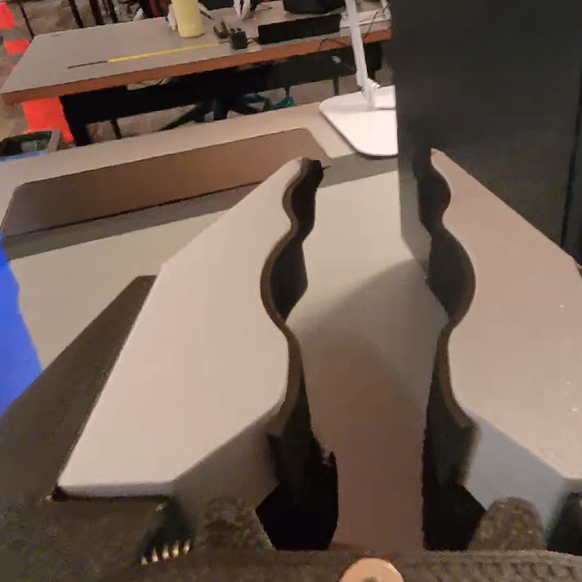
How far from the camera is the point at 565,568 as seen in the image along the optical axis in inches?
2.07

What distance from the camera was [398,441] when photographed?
239 millimetres

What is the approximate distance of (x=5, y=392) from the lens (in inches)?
8.62

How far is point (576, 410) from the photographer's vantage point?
0.069 metres

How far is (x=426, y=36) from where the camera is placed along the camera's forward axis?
0.214m

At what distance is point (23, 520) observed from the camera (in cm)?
6.9
